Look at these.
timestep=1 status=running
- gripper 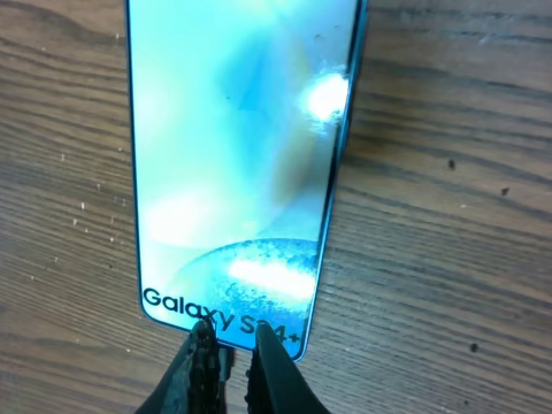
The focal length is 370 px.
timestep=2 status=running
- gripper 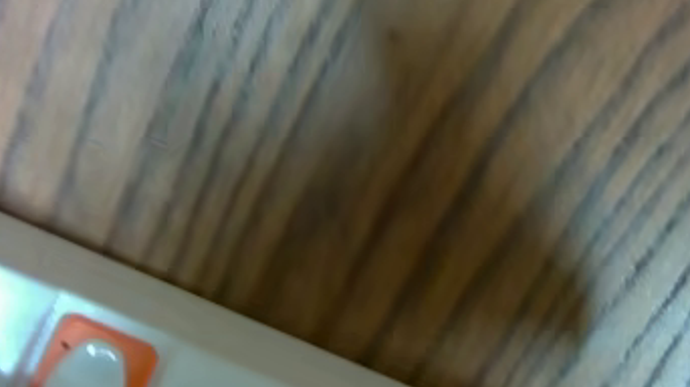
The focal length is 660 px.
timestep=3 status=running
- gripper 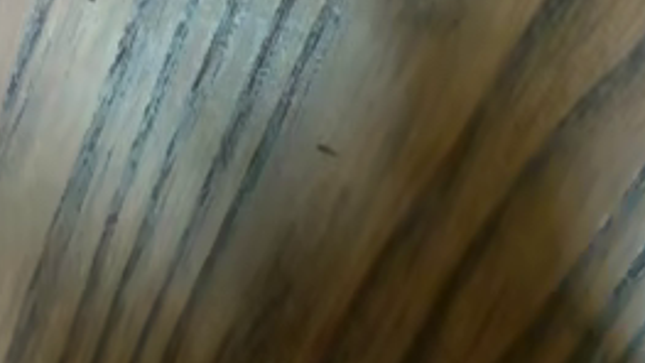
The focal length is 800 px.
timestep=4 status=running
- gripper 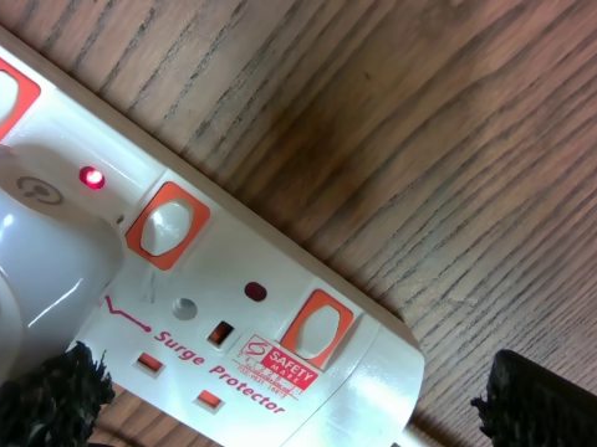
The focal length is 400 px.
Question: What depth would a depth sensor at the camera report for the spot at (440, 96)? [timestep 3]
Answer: around 10.4 centimeters

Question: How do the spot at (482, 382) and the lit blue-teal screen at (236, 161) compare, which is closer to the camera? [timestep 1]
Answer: the lit blue-teal screen at (236, 161)

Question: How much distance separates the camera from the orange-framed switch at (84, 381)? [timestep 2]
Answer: around 10.3 centimeters

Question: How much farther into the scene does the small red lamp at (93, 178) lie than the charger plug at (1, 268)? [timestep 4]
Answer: around 3.4 centimeters

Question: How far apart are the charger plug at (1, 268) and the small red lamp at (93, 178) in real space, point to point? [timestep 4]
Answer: around 4.0 centimeters

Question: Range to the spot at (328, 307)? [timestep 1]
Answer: around 15.0 centimeters

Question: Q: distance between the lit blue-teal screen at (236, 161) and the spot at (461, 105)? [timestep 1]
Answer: around 7.1 centimeters

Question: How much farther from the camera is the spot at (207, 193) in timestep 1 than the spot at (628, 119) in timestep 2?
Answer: 2.2 centimeters

